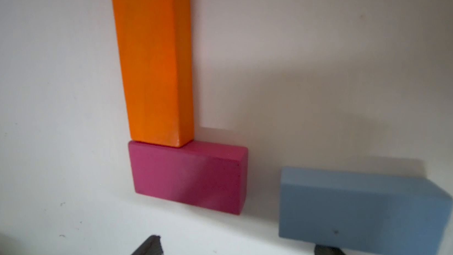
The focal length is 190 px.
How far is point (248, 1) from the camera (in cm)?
7.7
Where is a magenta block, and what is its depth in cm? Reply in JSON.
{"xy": [189, 176], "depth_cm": 9.2}
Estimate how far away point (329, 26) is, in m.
0.073
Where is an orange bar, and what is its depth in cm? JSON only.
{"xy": [151, 63], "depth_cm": 8.2}
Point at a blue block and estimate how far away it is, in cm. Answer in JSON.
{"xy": [361, 213], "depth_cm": 7.5}
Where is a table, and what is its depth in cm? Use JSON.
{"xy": [55, 124], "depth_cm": 12.1}
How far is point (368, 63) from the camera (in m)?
0.073
